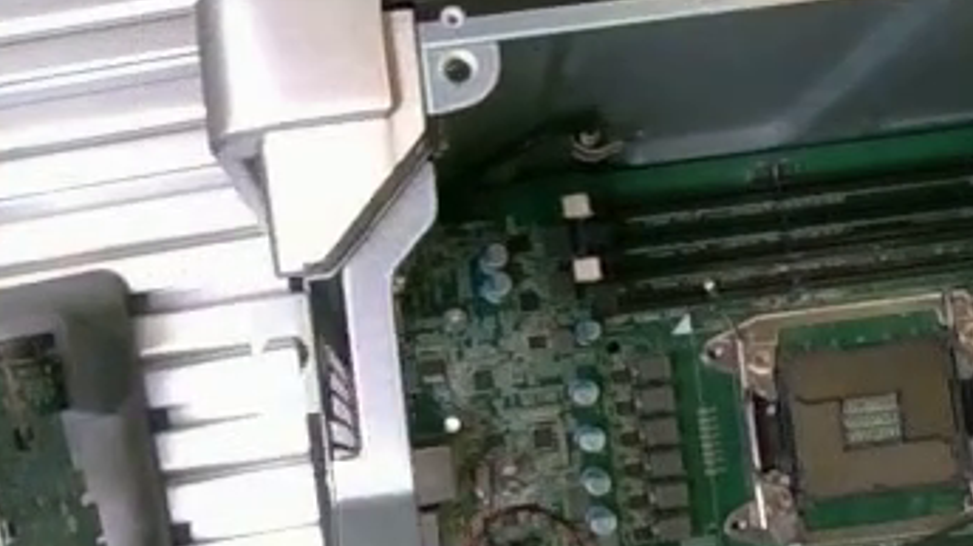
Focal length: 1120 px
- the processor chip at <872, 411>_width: 2 in
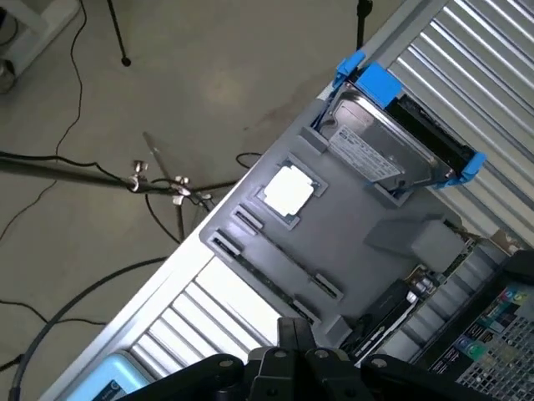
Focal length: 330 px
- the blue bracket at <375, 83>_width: 1 in
